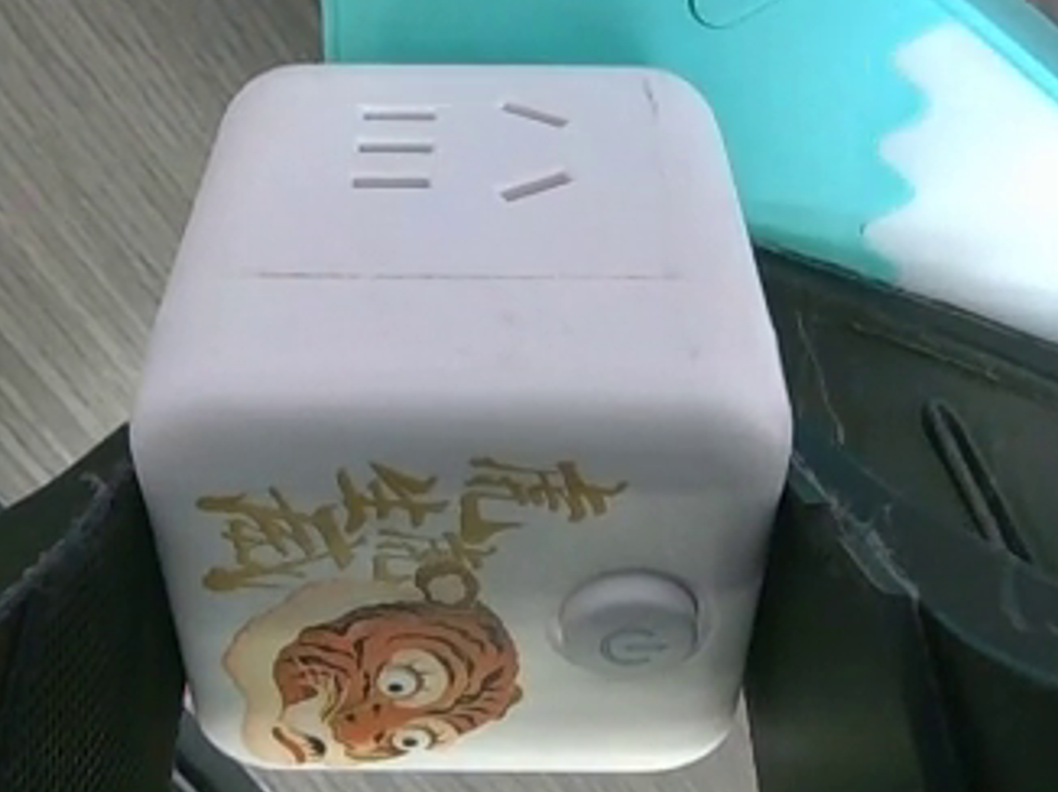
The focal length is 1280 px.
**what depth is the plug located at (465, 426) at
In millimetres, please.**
About 107 millimetres from the camera.

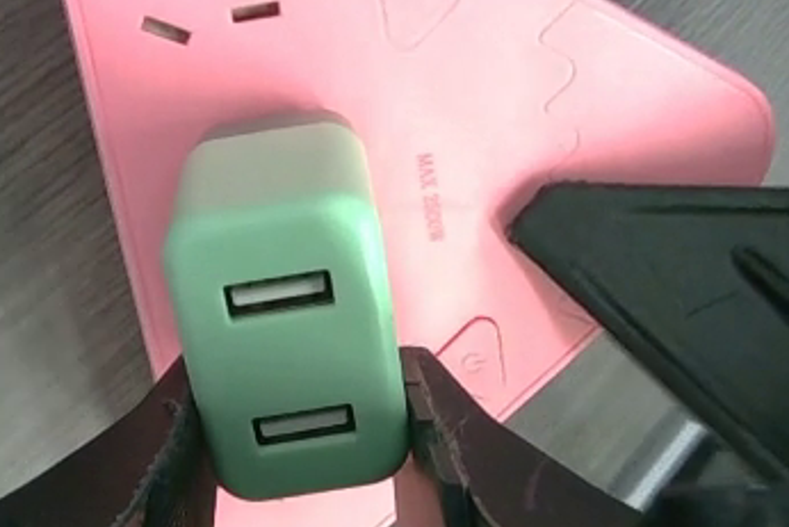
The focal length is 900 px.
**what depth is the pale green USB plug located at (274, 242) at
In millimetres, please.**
About 105 millimetres from the camera.

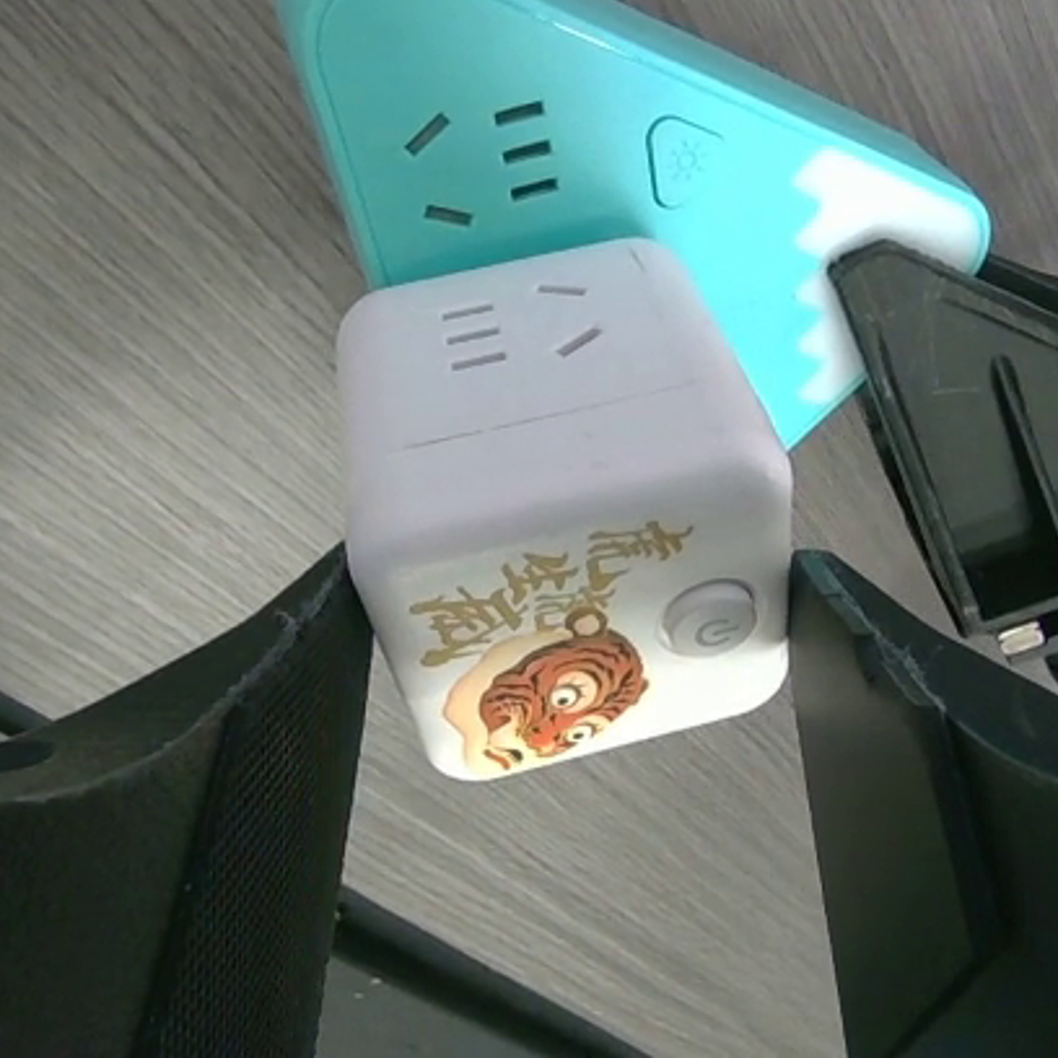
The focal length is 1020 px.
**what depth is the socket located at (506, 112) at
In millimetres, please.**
About 156 millimetres from the camera.

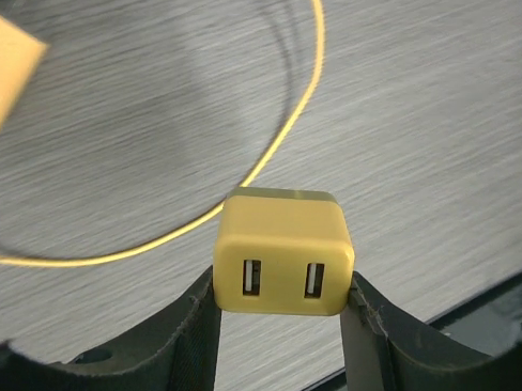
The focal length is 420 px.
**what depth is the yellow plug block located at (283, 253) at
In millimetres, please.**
About 119 millimetres from the camera.

